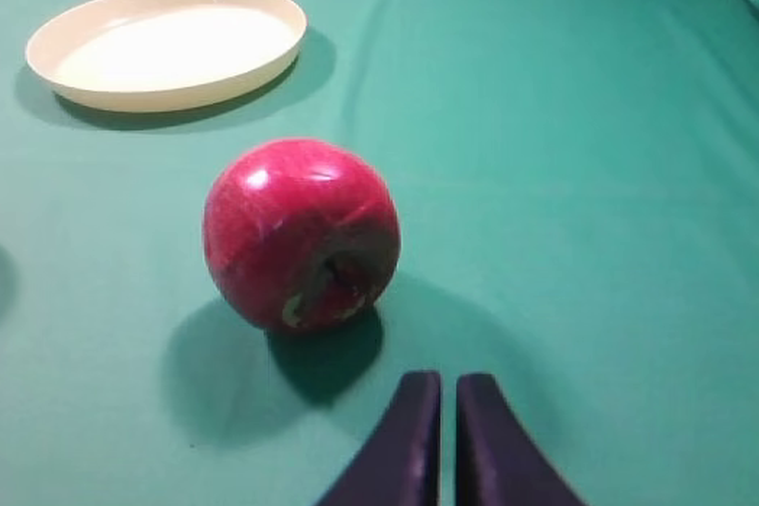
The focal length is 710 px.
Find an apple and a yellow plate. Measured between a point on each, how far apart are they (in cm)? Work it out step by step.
Apple: pixel (302, 234), depth ≈ 26.1 cm
Yellow plate: pixel (167, 45), depth ≈ 53.4 cm
Gap in the image plane ≈ 20.5 cm
Depth gap = 53.4 - 26.1 = 27.3 cm
Distance = √(gap in the image plane² + depth gap²) = √(20.5² + 27.3²) = 34.1 cm
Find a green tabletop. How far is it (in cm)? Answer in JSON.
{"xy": [633, 177], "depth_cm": 40.4}
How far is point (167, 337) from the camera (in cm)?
31.2
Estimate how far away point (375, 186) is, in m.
0.283
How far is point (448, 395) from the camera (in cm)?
28.6
